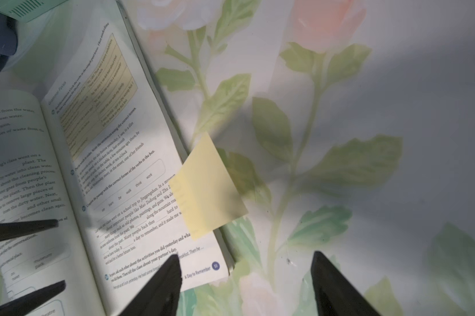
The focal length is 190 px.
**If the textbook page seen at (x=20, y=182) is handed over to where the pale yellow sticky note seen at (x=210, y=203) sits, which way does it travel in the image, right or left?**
Right.

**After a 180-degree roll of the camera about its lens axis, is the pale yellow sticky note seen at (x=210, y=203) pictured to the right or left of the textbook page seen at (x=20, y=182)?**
Left.

